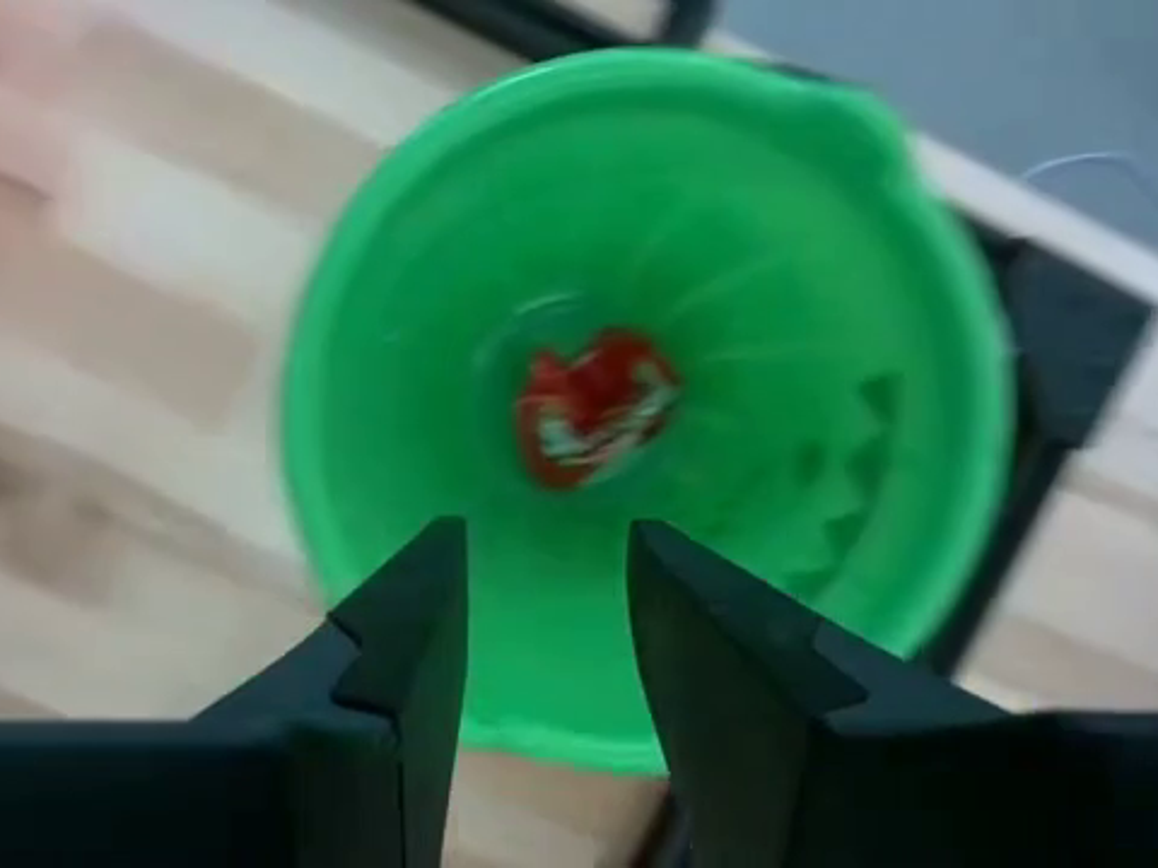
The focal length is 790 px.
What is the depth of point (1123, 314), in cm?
29.1
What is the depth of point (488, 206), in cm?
21.7
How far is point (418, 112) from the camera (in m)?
0.30
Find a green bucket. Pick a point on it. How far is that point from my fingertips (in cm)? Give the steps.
Where the fingertips would meet: pixel (570, 563), depth: about 10.9 cm
Green bucket: pixel (671, 194), depth: about 23.0 cm
Forward = object depth - fingertip depth = 23.0 - 10.9 = 12.1 cm
Right of the fingertips: about 4.2 cm
Down from the fingertips: about -8.8 cm
Distance = sqrt(forward^2 + right^2 + down^2) = sqrt(12.1^2 + 4.2^2 + (-8.8)^2) = 15.5 cm
